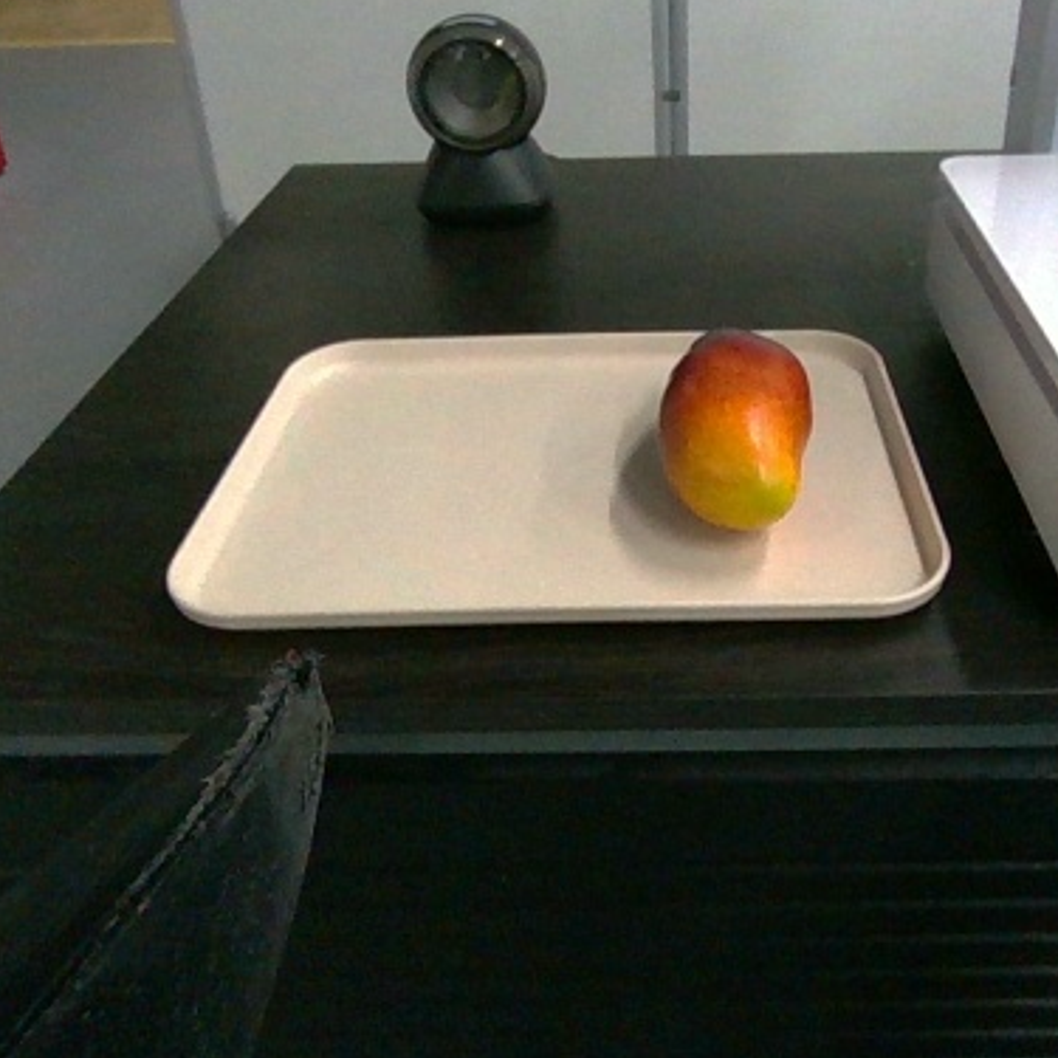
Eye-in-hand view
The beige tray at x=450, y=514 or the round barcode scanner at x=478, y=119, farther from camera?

The round barcode scanner.

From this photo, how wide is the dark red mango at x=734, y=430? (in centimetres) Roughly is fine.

6 cm.

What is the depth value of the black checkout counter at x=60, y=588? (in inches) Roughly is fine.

18 in.

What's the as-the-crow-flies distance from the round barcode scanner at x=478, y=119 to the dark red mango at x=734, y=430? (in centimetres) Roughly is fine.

41 cm.

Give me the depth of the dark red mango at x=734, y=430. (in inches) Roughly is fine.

17 in.

